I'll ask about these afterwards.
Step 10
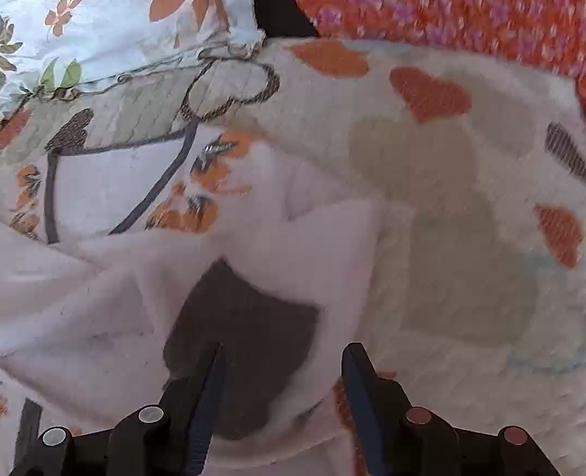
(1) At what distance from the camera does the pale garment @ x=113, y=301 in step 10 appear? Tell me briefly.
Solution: Looks like 18.9 cm.
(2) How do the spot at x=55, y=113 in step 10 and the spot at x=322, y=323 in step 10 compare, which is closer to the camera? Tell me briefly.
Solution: Should be the spot at x=322, y=323 in step 10.
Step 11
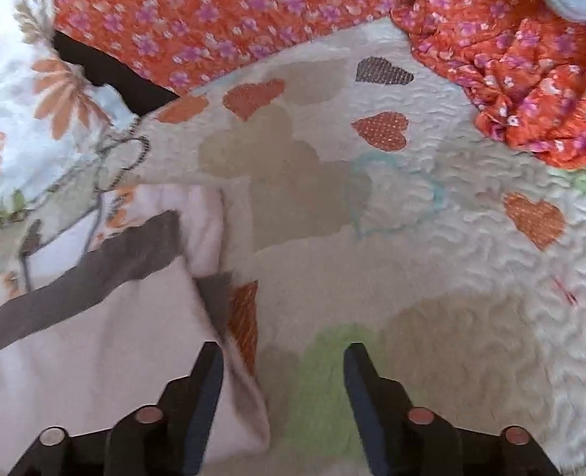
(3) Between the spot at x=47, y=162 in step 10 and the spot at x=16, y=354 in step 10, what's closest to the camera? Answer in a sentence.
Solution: The spot at x=16, y=354 in step 10 sits closer.
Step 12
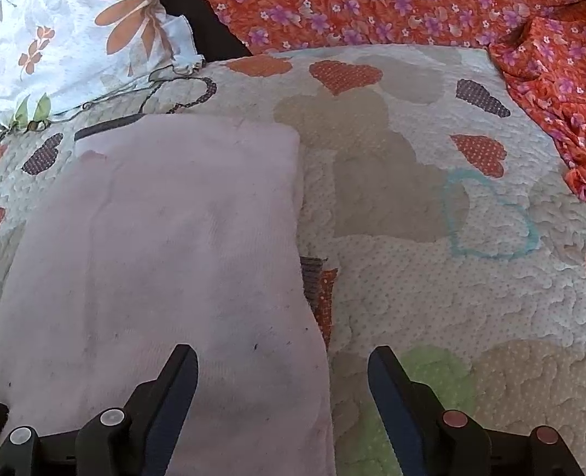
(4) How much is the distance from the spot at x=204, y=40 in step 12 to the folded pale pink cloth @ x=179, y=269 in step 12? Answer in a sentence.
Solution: I get 43.6 cm.
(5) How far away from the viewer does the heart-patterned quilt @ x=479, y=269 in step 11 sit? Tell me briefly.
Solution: Estimated at 21.7 cm.
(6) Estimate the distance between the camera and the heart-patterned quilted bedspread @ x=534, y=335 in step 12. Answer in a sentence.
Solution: The camera is 16.8 cm from the heart-patterned quilted bedspread @ x=534, y=335 in step 12.
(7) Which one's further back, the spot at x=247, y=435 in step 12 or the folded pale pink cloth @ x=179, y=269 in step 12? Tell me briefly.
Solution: Looks like the folded pale pink cloth @ x=179, y=269 in step 12.
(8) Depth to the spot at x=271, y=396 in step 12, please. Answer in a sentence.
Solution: The spot at x=271, y=396 in step 12 sits about 12.6 cm away.
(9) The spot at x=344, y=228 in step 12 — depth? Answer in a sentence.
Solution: It's about 23.0 cm away.
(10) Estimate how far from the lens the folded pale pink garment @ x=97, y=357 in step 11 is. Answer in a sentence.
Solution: I'd say 24.2 cm.
